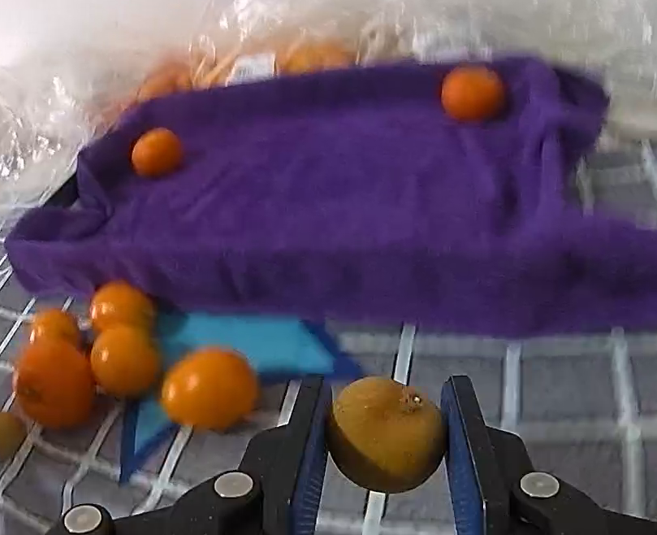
Q: Guess how far the yellow fruit at (386, 434) is from the lens.
A: 0.092 m
Q: Looking at this photo, is the spot at (262, 280) or the spot at (235, 501) farther from where the picture was taken?
A: The spot at (262, 280)
Q: Is the spot at (589, 327) further back in the scene than the spot at (477, 429)? Return a boolean.
A: True
Q: For this image, determine the depth of the spot at (595, 450).
A: 0.142 m
Q: Is it the case that the spot at (484, 151) lies farther from the camera than the spot at (297, 353)? Return a boolean.
A: True
Q: What's the distance between the yellow fruit at (386, 434) and the spot at (484, 151)?
A: 0.224 m
Q: dist the spot at (262, 280) to the spot at (589, 327)?
A: 0.137 m
